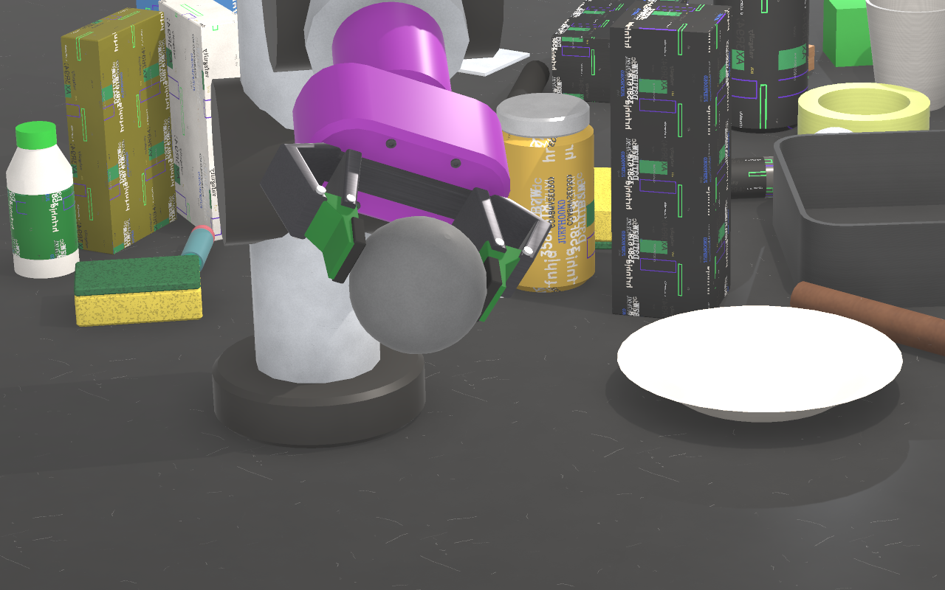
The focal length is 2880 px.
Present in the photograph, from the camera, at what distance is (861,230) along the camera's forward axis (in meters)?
2.06

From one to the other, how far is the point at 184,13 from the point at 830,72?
2.257 ft

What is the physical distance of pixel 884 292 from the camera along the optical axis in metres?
2.07

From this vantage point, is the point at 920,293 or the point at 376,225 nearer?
the point at 376,225

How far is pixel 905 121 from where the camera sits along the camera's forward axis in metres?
2.35

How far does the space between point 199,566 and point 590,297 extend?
0.50m

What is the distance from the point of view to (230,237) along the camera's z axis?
1.84 metres

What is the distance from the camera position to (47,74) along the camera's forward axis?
2.69m

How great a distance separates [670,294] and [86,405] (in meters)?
0.42

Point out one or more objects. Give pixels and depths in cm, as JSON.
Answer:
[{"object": "marker", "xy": [199, 243], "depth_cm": 219.1}]

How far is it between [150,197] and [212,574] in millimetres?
618

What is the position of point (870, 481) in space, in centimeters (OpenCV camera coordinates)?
(24.9, 11.6, 180.0)

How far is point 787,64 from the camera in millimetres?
2448

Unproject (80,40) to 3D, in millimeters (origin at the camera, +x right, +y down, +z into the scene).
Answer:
(-295, -192, 2171)

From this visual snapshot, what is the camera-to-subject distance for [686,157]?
79.53 inches

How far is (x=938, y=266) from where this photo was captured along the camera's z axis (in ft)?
6.78

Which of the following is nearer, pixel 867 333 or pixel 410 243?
pixel 410 243

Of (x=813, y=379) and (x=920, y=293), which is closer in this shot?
(x=813, y=379)
